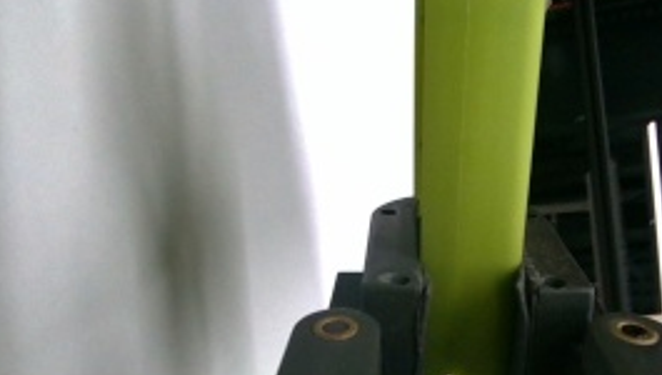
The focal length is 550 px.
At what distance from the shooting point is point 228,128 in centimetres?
16.2

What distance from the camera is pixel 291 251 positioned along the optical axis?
0.604ft

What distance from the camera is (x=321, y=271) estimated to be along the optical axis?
0.651 ft

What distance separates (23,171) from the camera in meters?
0.109

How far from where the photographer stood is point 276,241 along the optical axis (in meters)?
0.177

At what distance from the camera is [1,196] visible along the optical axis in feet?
0.344

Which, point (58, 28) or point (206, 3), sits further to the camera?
point (206, 3)

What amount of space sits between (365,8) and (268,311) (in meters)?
0.155

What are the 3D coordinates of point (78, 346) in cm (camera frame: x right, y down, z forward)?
(-5.0, 3.2, 11.5)

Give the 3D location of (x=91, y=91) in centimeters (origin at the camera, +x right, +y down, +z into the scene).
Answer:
(-5.0, -2.0, 12.3)

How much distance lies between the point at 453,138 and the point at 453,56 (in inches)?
0.43

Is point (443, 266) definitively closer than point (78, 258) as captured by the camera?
Yes

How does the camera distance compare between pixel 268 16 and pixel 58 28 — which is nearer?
pixel 58 28

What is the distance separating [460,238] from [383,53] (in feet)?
0.682

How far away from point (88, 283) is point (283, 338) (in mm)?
73

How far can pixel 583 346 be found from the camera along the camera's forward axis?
70 millimetres

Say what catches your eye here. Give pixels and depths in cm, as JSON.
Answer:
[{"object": "green phone case", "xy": [478, 213], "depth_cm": 7.6}]

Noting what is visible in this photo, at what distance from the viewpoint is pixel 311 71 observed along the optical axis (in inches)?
8.13
